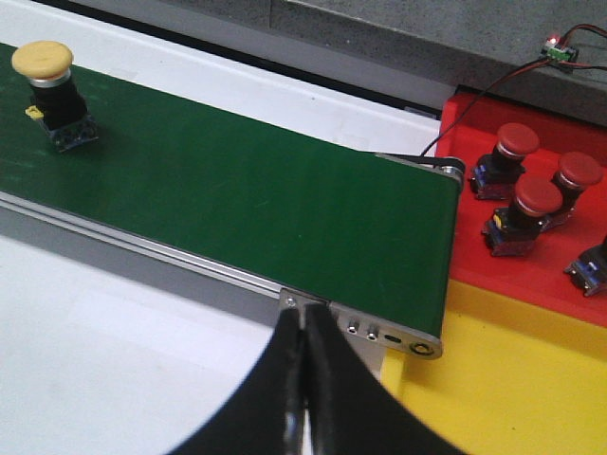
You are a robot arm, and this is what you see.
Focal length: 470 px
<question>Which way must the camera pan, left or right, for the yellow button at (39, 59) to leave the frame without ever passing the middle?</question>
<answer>Right</answer>
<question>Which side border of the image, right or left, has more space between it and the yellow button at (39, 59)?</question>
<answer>Right</answer>
